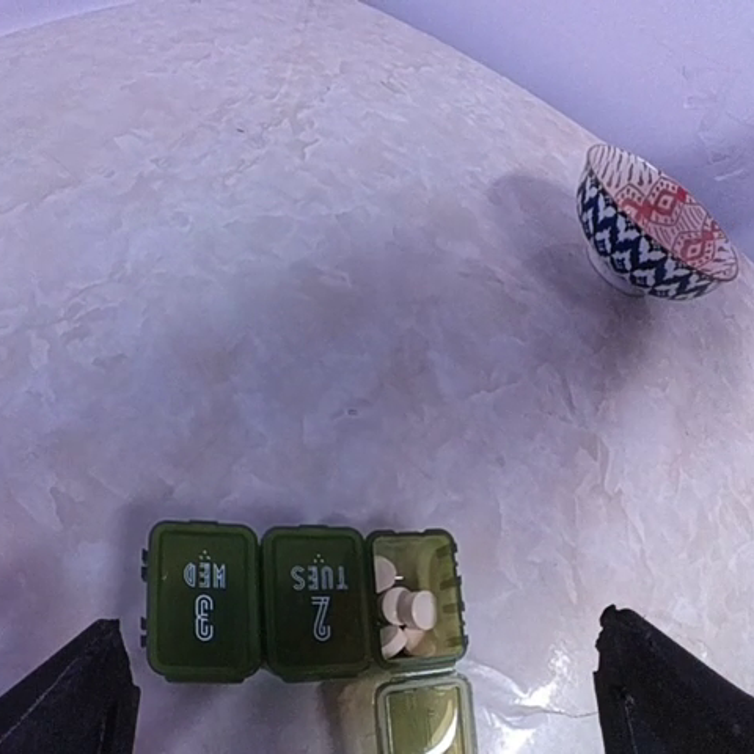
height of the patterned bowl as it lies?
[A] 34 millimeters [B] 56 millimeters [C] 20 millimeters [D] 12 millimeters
[B] 56 millimeters
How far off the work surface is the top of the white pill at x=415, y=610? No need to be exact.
22 millimeters
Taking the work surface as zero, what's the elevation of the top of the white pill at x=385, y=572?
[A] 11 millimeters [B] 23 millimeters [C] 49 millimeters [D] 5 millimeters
[B] 23 millimeters
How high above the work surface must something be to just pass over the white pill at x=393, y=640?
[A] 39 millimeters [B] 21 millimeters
[B] 21 millimeters
